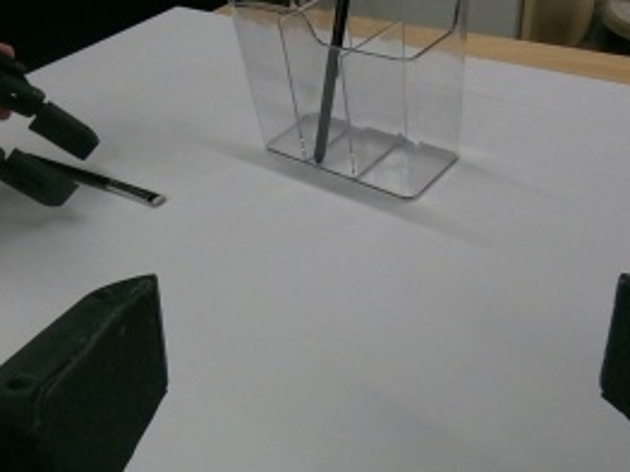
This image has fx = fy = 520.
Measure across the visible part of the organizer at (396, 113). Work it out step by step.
Actual span ≈ 13.1 cm
Edges: (250, 80), (460, 93)
Span in the image = sqrt((460 - 250)^2 + (93 - 80)^2) = 210 px
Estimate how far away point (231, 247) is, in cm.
29.8
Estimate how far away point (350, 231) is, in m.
0.297
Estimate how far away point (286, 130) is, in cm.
34.1
